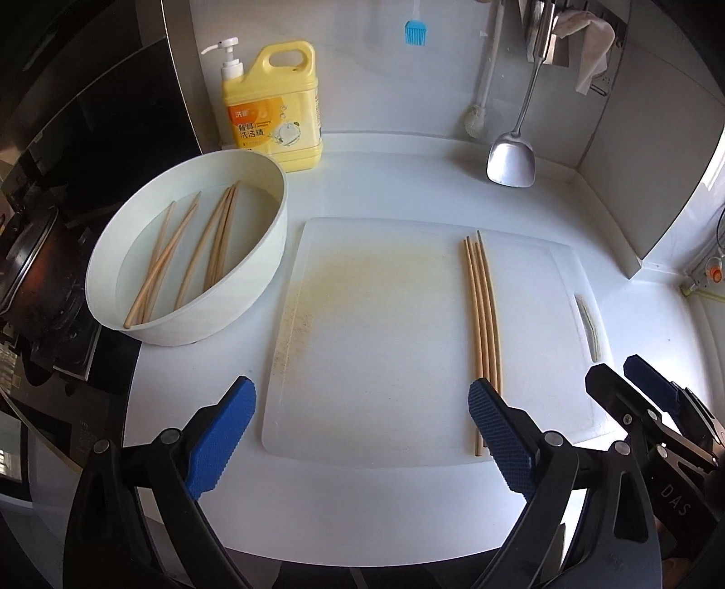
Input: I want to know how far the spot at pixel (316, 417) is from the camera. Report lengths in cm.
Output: 21.9 centimeters
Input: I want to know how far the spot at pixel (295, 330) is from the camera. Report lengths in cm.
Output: 26.0 centimeters
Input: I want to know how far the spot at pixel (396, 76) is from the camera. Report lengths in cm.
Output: 33.4 centimeters
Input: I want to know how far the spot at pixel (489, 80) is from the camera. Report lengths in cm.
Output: 31.0 centimeters
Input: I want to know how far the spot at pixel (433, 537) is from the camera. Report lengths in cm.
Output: 16.5 centimeters
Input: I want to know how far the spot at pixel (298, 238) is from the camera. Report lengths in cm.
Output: 33.2 centimeters
